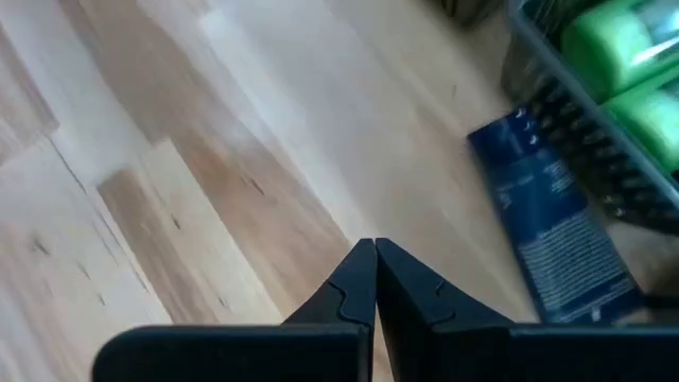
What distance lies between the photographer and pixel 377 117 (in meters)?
0.168

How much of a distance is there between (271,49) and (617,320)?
8.05 inches

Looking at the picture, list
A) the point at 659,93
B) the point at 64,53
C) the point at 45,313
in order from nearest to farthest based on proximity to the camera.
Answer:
the point at 659,93, the point at 45,313, the point at 64,53

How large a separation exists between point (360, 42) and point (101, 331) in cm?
18.5

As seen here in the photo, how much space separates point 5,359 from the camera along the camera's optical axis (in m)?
0.157

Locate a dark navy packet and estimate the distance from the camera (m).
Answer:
(551, 229), 0.139 m

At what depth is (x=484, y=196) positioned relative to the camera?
0.159 m

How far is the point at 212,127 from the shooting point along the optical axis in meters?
0.171

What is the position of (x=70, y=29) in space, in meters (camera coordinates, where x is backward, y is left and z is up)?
(-0.184, 0.149, 0.087)

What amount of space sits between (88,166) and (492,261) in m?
0.200

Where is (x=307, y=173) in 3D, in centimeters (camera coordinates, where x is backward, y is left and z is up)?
(-16.5, 1.9, 0.9)

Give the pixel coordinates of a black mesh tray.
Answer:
[578, 117]

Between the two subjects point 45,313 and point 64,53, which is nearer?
point 45,313

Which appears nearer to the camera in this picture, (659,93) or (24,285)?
(659,93)

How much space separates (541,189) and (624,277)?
53mm

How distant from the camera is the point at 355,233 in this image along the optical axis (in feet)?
0.523

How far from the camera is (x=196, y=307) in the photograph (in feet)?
0.515

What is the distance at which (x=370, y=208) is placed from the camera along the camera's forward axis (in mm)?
161

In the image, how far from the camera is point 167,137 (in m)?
0.172
